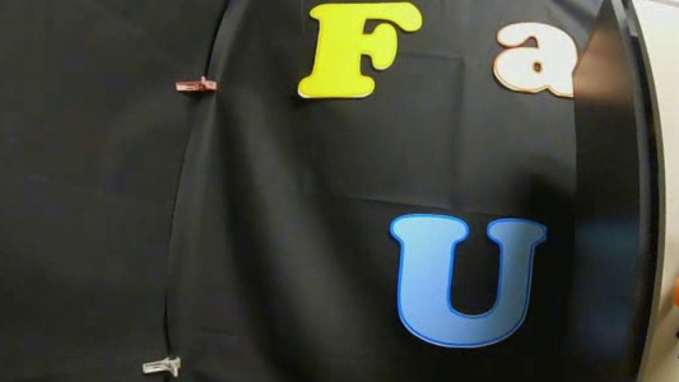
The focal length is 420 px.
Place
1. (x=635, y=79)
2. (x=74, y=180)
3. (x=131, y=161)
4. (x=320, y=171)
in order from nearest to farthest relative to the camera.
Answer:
(x=635, y=79) < (x=74, y=180) < (x=131, y=161) < (x=320, y=171)

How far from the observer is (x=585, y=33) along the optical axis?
898mm

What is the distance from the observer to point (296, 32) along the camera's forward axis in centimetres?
100.2

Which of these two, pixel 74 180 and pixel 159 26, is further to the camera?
pixel 159 26

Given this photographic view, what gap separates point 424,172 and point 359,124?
0.645 ft

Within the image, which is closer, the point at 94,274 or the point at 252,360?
the point at 94,274

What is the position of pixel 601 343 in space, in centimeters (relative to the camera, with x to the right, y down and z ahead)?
(34.8, 22.2, 42.4)

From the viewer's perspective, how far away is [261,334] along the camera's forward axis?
0.865 metres

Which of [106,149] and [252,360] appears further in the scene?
[252,360]

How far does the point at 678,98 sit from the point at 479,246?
0.565 meters

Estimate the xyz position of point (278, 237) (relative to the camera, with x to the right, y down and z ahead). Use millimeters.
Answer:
(-135, 114, 882)

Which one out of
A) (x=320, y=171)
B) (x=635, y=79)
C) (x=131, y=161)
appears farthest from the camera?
(x=320, y=171)

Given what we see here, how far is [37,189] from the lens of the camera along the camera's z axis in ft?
1.679

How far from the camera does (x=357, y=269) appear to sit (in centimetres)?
87.1

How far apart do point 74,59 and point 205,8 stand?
1.564 ft

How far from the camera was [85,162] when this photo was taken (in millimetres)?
617

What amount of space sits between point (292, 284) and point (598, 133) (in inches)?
27.26

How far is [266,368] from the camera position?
850 mm

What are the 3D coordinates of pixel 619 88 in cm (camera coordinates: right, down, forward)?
(36.6, -16.6, 43.4)

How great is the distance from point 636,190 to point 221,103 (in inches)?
34.73

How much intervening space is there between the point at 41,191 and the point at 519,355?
0.998 m

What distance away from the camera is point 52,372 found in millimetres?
477

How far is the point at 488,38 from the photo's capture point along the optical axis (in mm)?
939
